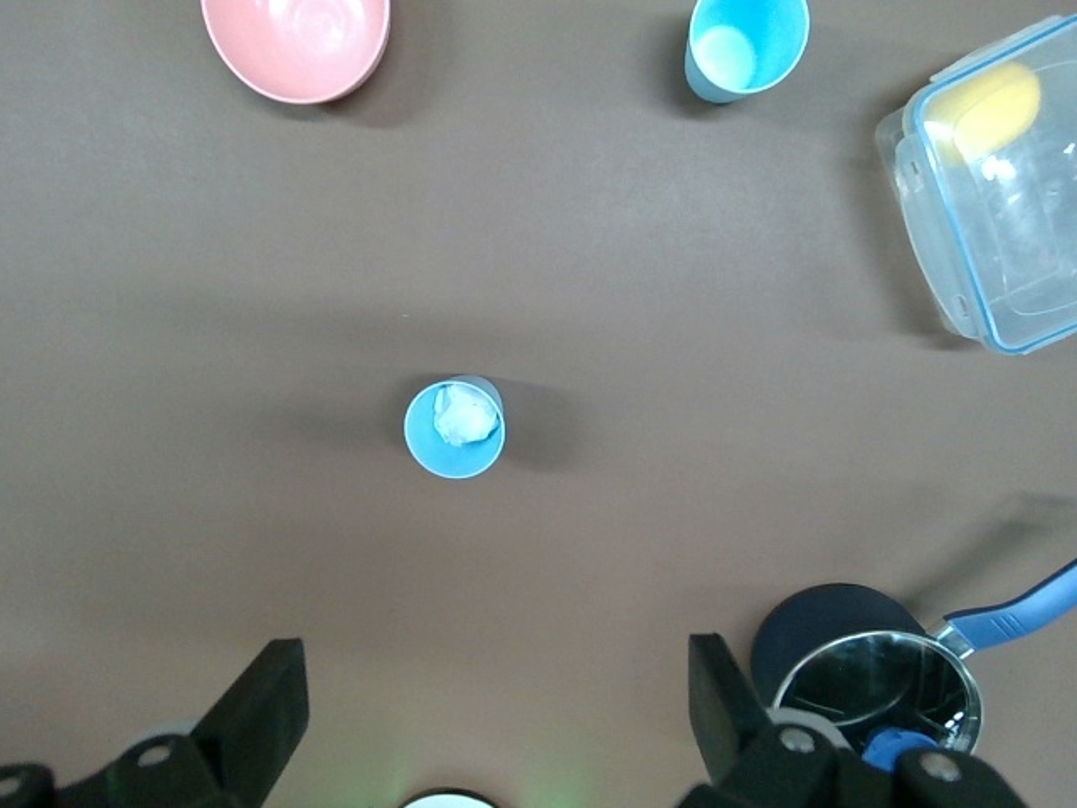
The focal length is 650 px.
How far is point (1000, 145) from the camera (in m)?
0.446
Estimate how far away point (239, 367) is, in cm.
57.4
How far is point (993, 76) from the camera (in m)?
0.434
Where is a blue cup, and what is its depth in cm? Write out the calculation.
Location: (450, 462)
Edge pixels: (404, 434), (504, 422)
Size in pixels = √((504 − 404)² + (434 − 422)²) = 101 px
Real size ≈ 8.3 cm
Depth = focal length × real size / size in pixels = 650 × 8.3 / 101 = 53.4 cm
